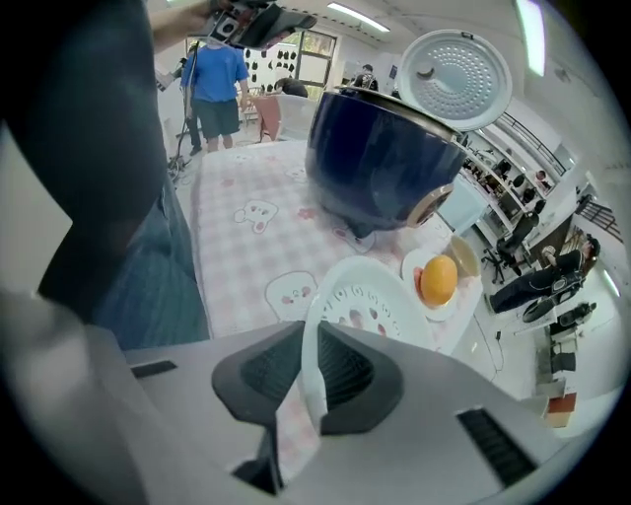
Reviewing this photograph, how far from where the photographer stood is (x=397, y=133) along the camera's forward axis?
12.9 centimetres

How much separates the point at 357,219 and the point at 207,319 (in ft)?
0.94

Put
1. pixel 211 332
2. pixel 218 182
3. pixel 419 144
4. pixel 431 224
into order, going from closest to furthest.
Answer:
pixel 419 144 < pixel 211 332 < pixel 218 182 < pixel 431 224

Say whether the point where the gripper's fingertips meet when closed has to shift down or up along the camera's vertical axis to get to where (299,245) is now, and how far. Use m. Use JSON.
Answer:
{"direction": "up", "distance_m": 0.061}

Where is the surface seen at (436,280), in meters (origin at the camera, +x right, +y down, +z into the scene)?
(0.208, 0.053, 0.210)

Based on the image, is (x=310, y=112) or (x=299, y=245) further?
(x=310, y=112)

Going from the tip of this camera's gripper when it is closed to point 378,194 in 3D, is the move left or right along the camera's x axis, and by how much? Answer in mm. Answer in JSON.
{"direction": "right", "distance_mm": 97}

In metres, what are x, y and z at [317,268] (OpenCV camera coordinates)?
(0.005, 0.032, 0.245)

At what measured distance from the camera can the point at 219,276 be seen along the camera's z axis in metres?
0.21

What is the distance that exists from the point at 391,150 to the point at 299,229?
0.653 ft

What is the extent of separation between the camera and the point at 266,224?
0.906 feet

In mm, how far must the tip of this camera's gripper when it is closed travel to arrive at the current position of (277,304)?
112

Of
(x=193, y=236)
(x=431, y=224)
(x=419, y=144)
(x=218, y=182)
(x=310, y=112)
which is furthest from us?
(x=310, y=112)

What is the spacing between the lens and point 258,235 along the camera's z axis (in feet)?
0.85

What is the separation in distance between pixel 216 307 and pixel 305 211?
0.24 meters

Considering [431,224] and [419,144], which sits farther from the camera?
[431,224]

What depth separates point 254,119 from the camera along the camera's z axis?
2738 mm

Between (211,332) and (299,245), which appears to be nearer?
(211,332)

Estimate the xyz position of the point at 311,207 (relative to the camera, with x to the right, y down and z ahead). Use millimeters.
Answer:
(-8, -93, 320)

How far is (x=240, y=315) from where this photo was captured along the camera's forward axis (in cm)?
18.7

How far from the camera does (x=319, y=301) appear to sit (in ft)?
0.39

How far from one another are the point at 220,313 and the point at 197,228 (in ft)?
0.59

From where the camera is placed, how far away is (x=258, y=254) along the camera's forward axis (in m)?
0.24

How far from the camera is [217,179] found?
1.093ft

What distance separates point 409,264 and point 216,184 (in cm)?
48.6

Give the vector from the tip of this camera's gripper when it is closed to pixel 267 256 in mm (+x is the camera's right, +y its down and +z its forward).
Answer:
(-71, -41, 135)

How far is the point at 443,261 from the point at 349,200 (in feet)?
0.65
